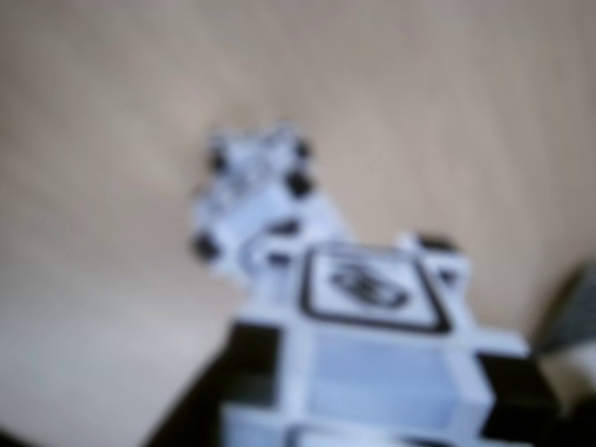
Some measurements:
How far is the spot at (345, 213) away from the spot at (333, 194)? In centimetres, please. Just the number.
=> 2.0
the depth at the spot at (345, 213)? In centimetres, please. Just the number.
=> 19.5
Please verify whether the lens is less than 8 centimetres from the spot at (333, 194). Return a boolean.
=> False
